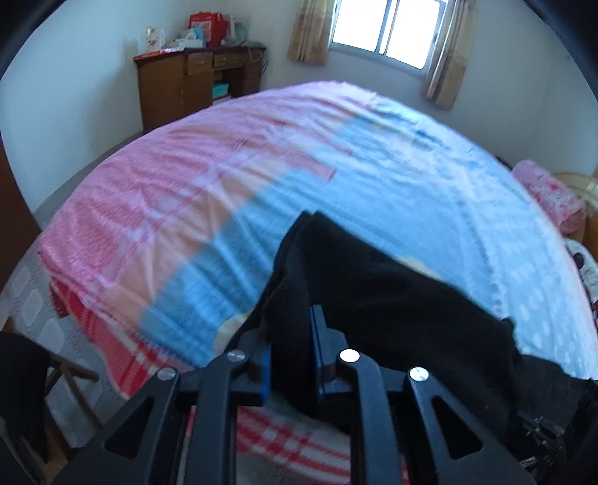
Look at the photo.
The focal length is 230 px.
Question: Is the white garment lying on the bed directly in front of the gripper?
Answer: The garment lying on the bed in front of the gripper is black, not white.

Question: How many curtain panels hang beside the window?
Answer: Two curtain panels hang beside the window.

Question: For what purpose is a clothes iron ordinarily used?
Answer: A clothes iron is ordinarily used to remove wrinkles from fabric by means of heat.

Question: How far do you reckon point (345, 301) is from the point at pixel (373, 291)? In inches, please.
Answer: 0.9

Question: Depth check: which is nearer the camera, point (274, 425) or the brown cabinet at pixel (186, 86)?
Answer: point (274, 425)

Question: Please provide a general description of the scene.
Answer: The photograph shows a bedroom in which a large bed with a pink and blue cover occupies most of the view. A piece of clothing lies on the bed near the gripper in the foreground. A wooden desk holding assorted items stands against the far wall, and daylight enters through a window.

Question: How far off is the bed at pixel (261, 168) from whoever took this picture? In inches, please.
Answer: 9.8

